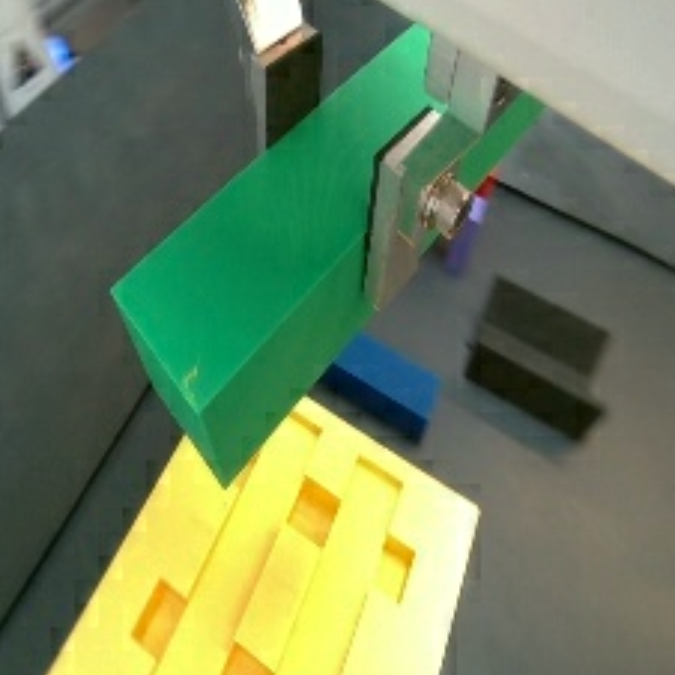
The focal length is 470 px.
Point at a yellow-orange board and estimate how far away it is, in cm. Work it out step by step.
Pixel: (333, 565)
Edge pixels: (120, 549), (467, 549)
Span in pixels = 467 - 120 = 347 px
True span ≈ 25.8 cm
Distance from the camera = focal length × true span / span in pixels = 470 × 25.8 / 347 = 34.9 cm
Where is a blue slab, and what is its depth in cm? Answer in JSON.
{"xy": [398, 392], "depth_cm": 42.8}
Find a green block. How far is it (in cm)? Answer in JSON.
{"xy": [249, 303], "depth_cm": 12.8}
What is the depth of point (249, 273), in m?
0.13
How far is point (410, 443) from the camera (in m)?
0.45
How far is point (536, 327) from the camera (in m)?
0.49
